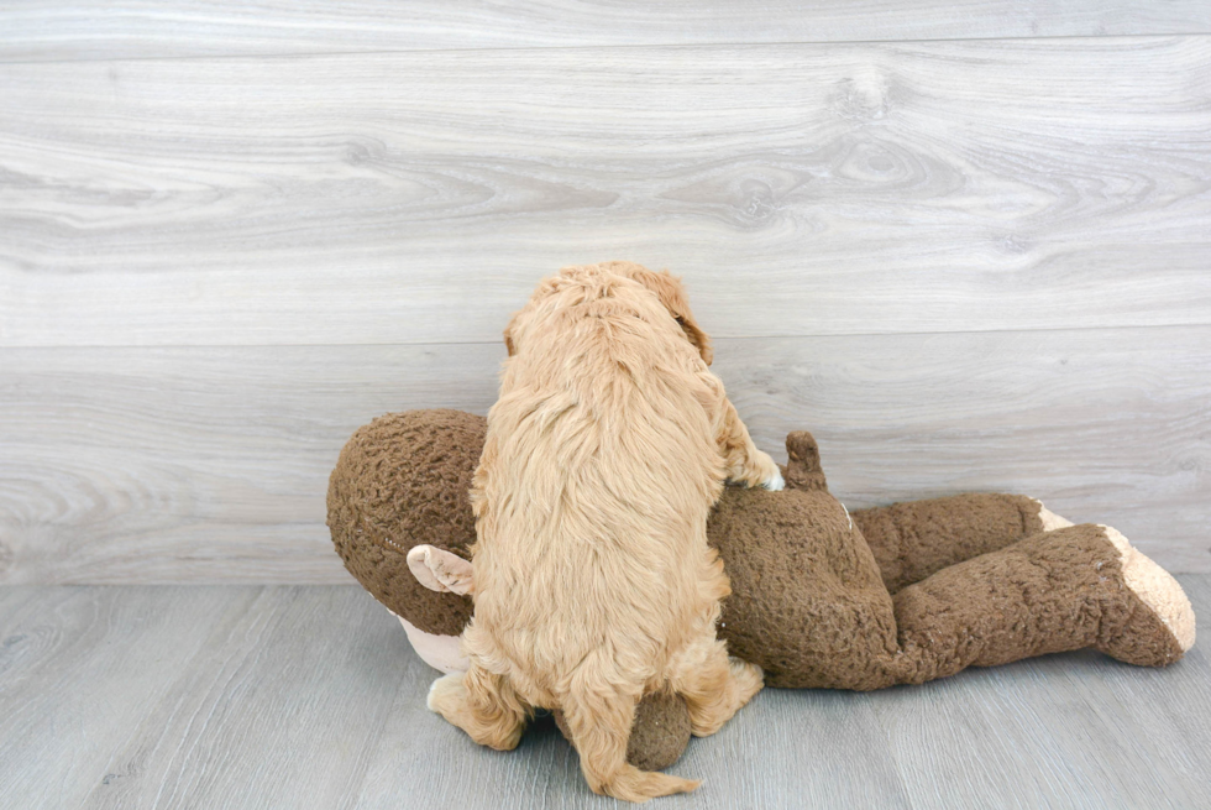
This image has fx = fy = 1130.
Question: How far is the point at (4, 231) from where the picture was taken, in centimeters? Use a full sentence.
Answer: The estimated depth of the point at (4, 231) from the camera is 82.7 cm.

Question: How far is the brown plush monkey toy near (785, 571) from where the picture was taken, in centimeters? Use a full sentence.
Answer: The estimated depth of the brown plush monkey toy near (785, 571) from the camera is 68.4 cm.

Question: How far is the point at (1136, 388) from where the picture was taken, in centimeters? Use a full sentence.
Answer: The estimated depth of the point at (1136, 388) from the camera is 80.7 cm.

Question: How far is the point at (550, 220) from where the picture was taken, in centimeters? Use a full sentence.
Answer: The estimated depth of the point at (550, 220) from the camera is 79.2 cm.

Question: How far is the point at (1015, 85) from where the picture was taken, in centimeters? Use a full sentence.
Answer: The estimated depth of the point at (1015, 85) from the camera is 76.2 cm.

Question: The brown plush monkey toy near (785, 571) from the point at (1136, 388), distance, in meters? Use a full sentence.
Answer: Between the brown plush monkey toy near (785, 571) and the point at (1136, 388), the distance is 0.318 m.

